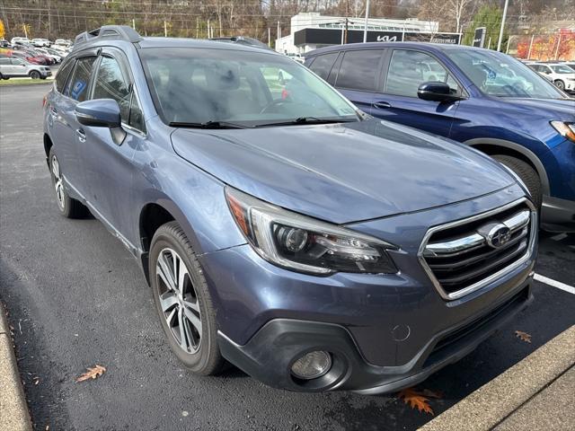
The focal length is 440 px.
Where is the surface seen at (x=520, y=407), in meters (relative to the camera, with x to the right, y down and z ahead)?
(1.11, 0.92, 2.12)

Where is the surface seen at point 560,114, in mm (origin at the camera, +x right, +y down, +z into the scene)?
(2379, -882, 3879)

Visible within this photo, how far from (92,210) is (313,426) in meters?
2.51

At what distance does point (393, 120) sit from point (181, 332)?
147 inches

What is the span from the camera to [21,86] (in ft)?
91.3

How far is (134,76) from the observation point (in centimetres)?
284

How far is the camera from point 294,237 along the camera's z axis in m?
1.76

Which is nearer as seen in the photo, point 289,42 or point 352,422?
point 352,422

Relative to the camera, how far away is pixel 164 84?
2.80 m

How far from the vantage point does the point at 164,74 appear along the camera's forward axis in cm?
288

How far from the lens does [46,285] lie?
339cm

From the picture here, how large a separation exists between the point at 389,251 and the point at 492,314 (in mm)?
814

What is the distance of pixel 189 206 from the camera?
2057mm

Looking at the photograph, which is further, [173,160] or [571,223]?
[571,223]

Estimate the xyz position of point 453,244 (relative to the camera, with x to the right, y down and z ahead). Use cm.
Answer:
(70, 12, 188)

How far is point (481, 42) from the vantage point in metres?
25.0

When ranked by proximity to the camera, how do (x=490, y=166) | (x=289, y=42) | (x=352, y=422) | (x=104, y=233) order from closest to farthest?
1. (x=352, y=422)
2. (x=490, y=166)
3. (x=104, y=233)
4. (x=289, y=42)

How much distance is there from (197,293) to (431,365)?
3.57 ft

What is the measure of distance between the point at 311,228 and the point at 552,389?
1561mm

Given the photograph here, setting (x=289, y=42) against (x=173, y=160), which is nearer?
(x=173, y=160)

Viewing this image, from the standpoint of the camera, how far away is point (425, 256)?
1801mm

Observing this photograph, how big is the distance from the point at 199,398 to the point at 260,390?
321 millimetres

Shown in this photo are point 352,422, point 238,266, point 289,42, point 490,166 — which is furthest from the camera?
point 289,42
